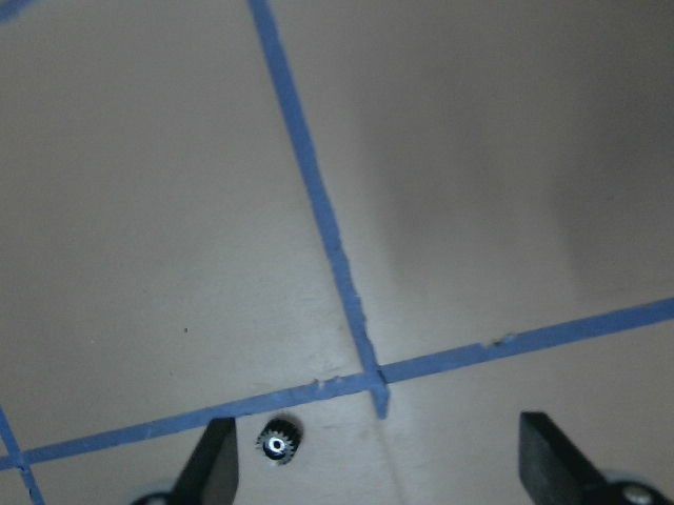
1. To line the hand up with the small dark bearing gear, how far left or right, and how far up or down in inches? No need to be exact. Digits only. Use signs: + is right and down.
[-2, 3]
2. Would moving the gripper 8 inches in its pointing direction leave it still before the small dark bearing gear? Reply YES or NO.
NO
